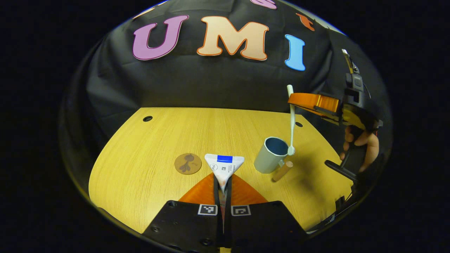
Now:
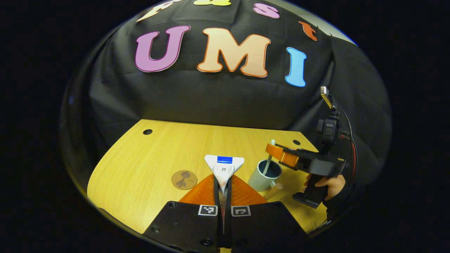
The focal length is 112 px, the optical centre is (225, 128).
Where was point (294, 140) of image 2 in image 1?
[296, 122]
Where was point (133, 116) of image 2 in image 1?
[132, 105]
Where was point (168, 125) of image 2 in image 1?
[168, 111]
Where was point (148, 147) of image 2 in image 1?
[148, 133]
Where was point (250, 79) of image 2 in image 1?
[250, 62]
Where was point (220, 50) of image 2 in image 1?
[219, 36]
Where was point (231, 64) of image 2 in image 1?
[231, 48]
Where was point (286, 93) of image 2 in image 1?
[287, 76]
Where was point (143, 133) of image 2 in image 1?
[143, 120]
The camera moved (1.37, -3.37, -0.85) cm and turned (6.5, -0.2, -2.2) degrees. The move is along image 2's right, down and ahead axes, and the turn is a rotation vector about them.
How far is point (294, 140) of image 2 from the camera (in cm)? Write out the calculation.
In image 1: (296, 122)
Lens distortion: too large to triangulate
Depth by eye ≈ 57.0 cm
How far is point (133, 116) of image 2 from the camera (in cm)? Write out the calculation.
In image 1: (132, 105)
Lens distortion: too large to triangulate
Depth by eye ≈ 51.6 cm
